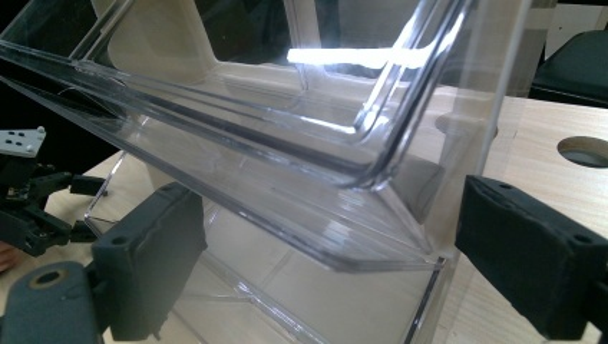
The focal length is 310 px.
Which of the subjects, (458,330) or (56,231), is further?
(56,231)

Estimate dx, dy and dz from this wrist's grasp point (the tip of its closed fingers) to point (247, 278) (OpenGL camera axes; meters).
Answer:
(-0.058, -0.088, -0.161)

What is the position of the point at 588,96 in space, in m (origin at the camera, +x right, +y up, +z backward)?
(0.748, 0.197, -0.812)

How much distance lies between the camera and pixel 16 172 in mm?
297

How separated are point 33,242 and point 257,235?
20.2 cm

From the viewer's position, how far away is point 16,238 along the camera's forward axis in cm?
28.5

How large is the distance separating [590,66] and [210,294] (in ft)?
3.802

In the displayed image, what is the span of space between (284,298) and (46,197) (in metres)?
0.324

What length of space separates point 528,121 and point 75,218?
56.1 cm

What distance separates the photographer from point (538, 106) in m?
0.376

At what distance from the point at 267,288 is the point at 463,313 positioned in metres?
0.151

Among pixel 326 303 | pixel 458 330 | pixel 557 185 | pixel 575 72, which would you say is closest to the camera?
pixel 458 330

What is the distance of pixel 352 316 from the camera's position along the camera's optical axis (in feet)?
0.763

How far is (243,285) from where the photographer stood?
10.58 inches

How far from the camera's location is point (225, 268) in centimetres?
28.6

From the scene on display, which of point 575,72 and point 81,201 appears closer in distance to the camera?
point 81,201

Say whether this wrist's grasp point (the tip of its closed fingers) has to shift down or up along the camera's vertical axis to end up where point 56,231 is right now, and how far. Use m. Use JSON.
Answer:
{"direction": "down", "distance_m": 0.052}

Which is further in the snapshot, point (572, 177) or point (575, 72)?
point (575, 72)

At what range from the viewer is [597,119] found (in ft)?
1.117

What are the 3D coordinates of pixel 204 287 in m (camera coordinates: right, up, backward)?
(-0.088, -0.103, -0.276)

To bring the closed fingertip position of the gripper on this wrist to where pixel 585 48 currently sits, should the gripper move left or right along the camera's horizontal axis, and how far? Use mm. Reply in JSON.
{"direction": "right", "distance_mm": 866}

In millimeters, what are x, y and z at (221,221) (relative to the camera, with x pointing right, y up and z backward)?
(-87, -53, -332)

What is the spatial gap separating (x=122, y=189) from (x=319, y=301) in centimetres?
30.8

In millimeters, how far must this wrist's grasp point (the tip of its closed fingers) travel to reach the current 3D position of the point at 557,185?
285

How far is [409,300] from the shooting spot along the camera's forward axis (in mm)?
234

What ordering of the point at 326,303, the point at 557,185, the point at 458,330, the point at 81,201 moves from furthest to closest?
1. the point at 81,201
2. the point at 557,185
3. the point at 326,303
4. the point at 458,330

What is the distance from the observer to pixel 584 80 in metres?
0.838
